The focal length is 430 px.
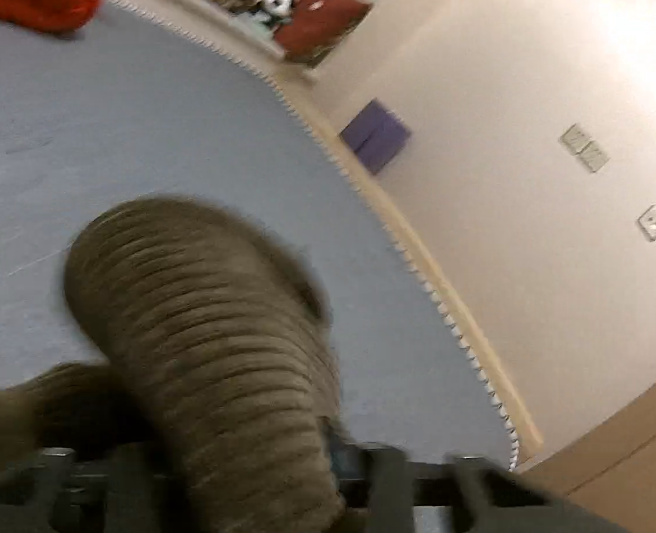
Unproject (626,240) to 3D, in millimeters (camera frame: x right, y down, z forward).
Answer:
(937, -114, 1109)

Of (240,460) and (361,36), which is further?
(361,36)

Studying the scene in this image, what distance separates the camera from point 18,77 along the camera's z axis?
1.474ft

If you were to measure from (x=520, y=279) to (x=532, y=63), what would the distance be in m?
0.82

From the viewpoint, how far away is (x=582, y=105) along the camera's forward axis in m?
1.24

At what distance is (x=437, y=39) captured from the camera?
1.61 metres

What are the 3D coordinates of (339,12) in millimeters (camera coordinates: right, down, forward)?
(76, -963, 1429)

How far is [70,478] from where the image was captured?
0.07m

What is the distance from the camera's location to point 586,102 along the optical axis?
1231 mm

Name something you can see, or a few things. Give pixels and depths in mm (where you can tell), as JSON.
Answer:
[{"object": "olive-brown ribbed pants", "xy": [211, 350], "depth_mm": 90}, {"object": "wall", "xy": [536, 107], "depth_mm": 1342}, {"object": "wooden cabinet", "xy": [651, 482]}, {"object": "purple box", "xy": [376, 132], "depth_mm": 1508}]

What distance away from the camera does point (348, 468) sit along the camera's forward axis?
0.318 ft

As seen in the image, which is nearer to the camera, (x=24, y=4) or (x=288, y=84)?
(x=24, y=4)

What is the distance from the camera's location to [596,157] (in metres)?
1.20

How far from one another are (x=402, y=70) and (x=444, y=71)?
19.1 cm

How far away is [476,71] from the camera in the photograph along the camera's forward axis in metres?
1.50

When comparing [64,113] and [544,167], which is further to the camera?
[544,167]

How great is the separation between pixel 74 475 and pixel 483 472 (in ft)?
0.29

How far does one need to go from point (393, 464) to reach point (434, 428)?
1.903ft
